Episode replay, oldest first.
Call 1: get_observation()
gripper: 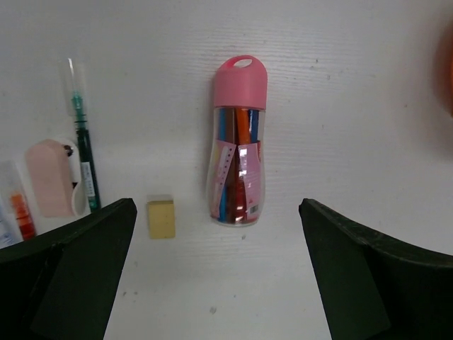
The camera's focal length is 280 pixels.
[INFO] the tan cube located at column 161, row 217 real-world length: 34 mm
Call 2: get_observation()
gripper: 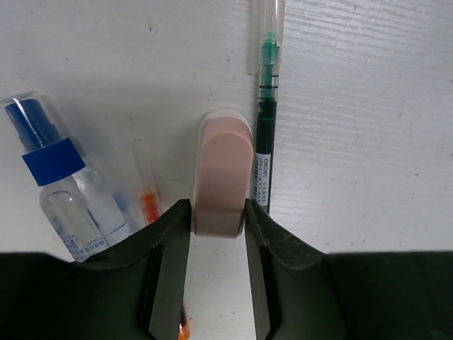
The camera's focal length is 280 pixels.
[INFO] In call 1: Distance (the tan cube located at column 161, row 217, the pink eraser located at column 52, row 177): 90 mm
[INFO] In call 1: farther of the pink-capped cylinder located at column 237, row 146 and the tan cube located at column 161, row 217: the tan cube
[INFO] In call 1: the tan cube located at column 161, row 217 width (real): 22 mm
